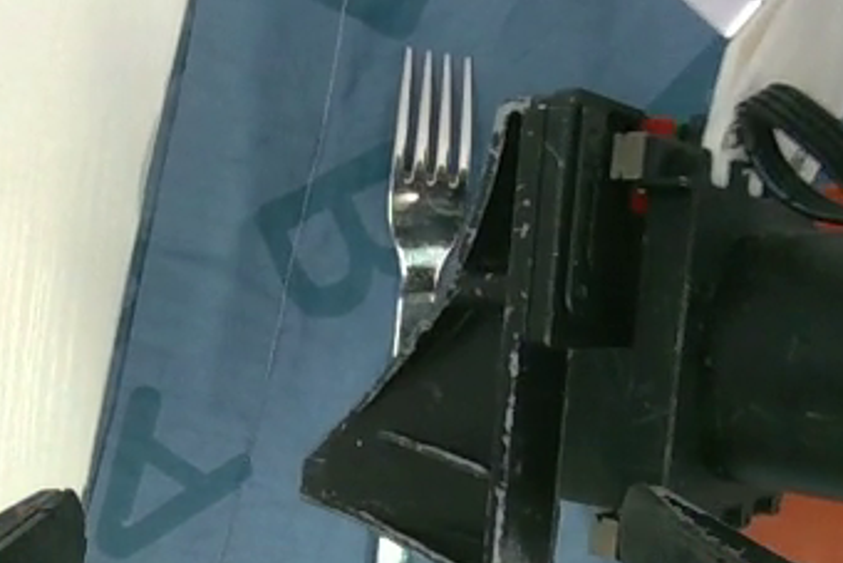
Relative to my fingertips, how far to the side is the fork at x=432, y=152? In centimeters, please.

2.6 centimeters to the right.

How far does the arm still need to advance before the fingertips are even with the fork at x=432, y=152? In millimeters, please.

177 millimeters.

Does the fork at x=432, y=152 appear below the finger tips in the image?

No.

